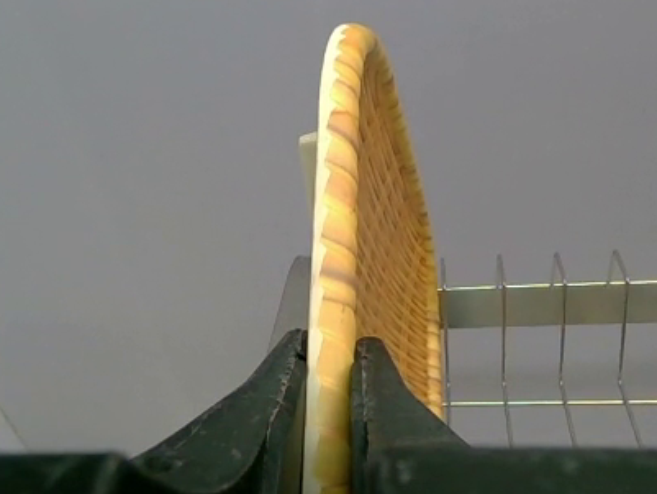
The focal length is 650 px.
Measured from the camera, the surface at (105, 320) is 55.4 cm away.
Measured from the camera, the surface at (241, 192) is 45.9 cm away.
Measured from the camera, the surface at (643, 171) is 39.4 cm away.
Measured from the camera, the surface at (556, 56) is 36.8 cm away.
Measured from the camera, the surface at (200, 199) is 46.9 cm away.
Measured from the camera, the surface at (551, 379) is 51.2 cm away.
